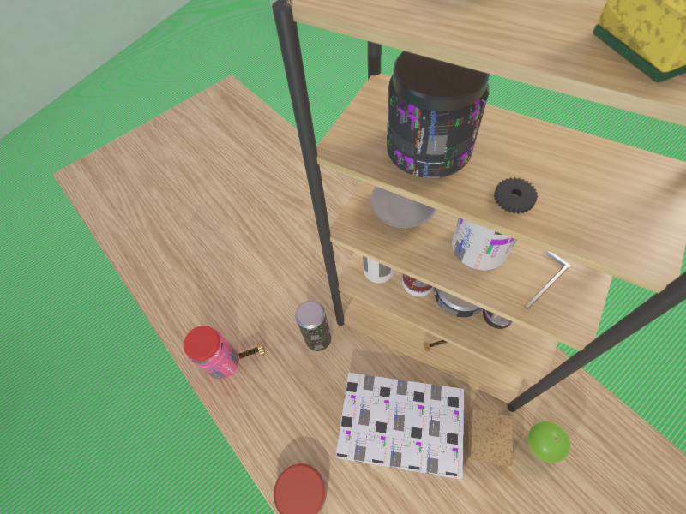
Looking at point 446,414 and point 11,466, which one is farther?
point 11,466

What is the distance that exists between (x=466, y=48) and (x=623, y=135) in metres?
2.57

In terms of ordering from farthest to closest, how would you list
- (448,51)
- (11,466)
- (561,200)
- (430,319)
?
(11,466) → (430,319) → (561,200) → (448,51)

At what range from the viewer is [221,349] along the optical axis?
0.74 metres

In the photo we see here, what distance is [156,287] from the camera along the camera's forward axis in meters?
0.94

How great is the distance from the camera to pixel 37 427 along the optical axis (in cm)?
172.7

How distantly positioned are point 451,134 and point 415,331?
0.53 metres

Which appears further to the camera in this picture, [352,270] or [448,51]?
[352,270]

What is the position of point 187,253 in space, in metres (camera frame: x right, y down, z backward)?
(-0.360, -0.009, -0.976)

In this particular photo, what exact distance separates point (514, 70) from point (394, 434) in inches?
24.58

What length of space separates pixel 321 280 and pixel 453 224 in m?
0.40

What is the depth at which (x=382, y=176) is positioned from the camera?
0.43 metres

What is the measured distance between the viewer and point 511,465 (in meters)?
0.69

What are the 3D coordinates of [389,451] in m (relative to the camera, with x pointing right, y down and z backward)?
(0.079, 0.329, -0.712)

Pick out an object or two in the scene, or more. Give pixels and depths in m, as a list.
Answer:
- jar (433, 115): 0.354 m
- book (402, 425): 0.732 m
- gear (513, 201): 0.394 m

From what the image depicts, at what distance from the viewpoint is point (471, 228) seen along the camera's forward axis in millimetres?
483

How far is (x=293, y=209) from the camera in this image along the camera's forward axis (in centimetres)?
102.0

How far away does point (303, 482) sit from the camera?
0.69m
